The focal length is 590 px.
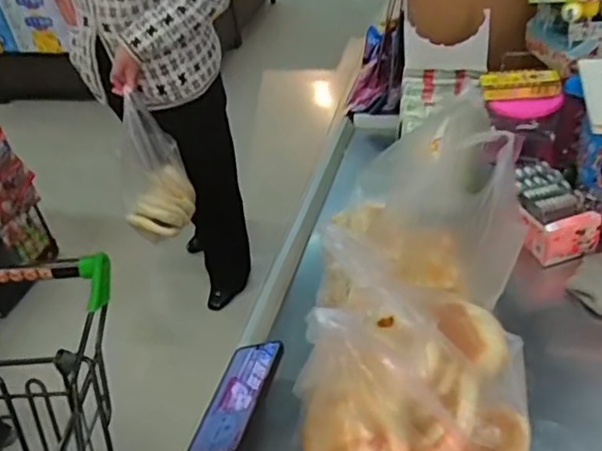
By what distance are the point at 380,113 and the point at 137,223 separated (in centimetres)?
72.6

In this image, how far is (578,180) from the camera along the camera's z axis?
2.863ft

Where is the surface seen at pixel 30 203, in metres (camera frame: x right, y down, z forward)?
(-0.974, -0.076, 2.255)

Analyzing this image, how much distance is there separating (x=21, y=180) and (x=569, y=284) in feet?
6.425

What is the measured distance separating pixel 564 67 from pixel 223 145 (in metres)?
1.074

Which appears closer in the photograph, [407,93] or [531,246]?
[531,246]

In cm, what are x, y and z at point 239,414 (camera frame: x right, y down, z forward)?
(-6.7, 20.8, 64.8)

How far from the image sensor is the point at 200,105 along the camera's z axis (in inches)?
66.21

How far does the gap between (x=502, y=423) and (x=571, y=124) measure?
0.537 meters

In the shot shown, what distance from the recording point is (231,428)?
0.638 m

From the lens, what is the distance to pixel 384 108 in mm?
1240

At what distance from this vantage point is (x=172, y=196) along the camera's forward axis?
1632mm

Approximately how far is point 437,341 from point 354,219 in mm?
345

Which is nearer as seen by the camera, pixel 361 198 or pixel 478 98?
pixel 478 98

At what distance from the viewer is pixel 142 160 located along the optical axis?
5.183ft

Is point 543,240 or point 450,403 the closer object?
point 450,403

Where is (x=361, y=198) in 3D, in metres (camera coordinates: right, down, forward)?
(0.091, -0.040, 0.895)

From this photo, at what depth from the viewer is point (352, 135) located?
1228 millimetres

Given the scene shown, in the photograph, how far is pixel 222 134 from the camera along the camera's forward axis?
1769mm

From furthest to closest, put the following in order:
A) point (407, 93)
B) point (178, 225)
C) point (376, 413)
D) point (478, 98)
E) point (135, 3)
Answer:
point (178, 225) → point (135, 3) → point (407, 93) → point (478, 98) → point (376, 413)

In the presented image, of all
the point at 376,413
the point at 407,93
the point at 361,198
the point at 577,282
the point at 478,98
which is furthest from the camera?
the point at 407,93

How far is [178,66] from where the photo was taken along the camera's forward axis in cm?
157.0

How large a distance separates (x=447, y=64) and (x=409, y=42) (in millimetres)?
82
